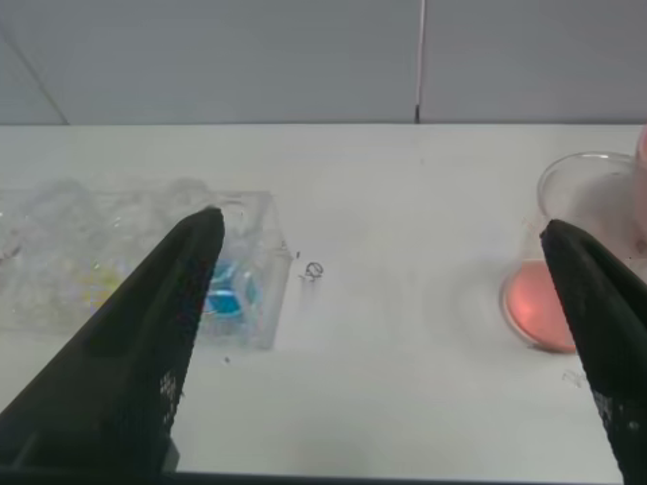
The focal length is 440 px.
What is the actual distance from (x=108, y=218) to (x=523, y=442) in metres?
0.372

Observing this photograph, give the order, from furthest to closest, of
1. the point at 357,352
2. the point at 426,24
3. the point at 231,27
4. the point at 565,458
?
1. the point at 231,27
2. the point at 426,24
3. the point at 357,352
4. the point at 565,458

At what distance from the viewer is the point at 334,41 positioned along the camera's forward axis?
396 mm

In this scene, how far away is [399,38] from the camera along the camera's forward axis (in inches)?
15.13

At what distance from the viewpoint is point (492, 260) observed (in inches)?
12.97

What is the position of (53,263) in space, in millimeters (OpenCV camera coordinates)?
(-223, 17, 372)

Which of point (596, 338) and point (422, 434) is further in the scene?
point (422, 434)

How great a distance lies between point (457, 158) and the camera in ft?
1.336

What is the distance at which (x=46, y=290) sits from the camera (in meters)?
0.359

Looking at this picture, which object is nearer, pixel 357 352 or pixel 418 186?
pixel 357 352

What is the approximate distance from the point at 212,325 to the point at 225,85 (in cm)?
25.6

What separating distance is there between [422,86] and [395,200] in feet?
0.400

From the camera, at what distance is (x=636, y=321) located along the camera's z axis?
0.267 ft

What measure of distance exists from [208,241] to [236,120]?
15.60 inches

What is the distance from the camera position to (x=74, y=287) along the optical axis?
0.353m

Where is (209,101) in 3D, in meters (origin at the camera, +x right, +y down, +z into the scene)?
(-0.119, -0.148, 0.466)

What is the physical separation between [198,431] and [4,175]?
380mm

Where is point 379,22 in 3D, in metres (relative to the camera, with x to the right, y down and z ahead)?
(0.049, -0.190, 0.377)

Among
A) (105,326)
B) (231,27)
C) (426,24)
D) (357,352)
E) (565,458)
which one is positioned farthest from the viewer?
(231,27)

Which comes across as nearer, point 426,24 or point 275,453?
point 275,453

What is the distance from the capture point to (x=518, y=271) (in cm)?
31.9

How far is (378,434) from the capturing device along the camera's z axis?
0.260m

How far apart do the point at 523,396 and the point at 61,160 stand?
49.7 centimetres
